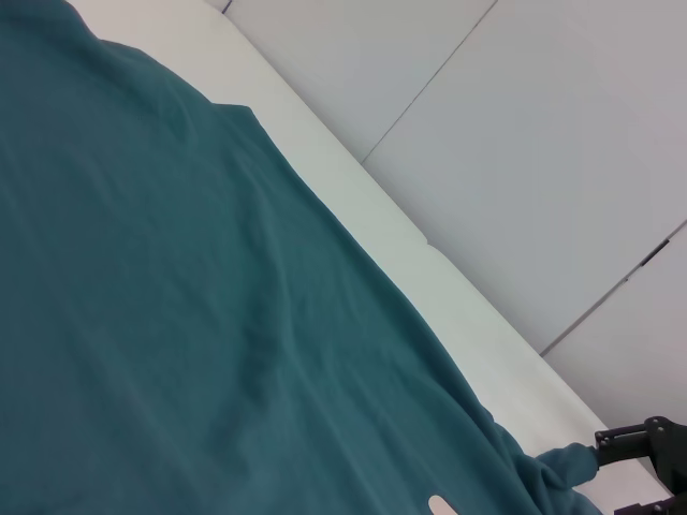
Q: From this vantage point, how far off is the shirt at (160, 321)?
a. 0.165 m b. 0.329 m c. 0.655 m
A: b. 0.329 m
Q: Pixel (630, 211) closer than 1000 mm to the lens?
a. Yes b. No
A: a. Yes
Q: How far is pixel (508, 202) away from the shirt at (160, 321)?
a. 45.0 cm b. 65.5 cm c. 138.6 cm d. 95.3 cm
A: b. 65.5 cm
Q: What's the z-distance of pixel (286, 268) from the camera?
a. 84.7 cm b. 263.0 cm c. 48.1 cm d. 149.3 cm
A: c. 48.1 cm
